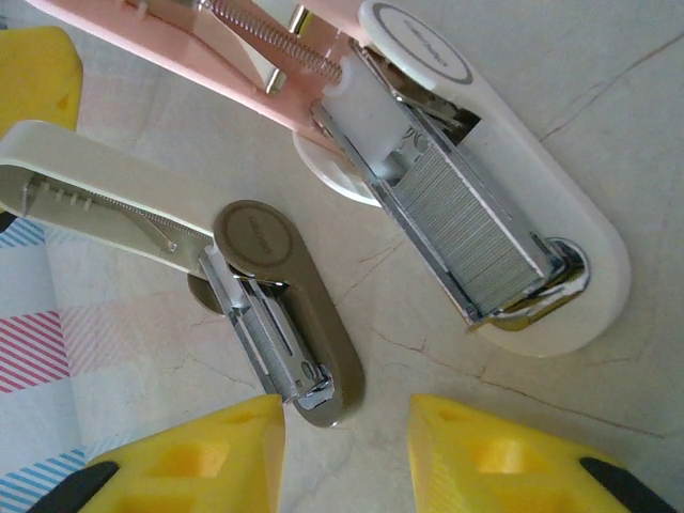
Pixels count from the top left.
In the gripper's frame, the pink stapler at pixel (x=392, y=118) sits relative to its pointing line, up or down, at 2.4 inches up.
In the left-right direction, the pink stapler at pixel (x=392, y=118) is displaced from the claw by 0.3 inches to the right.
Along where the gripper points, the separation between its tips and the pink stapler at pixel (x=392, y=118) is 0.3 inches.
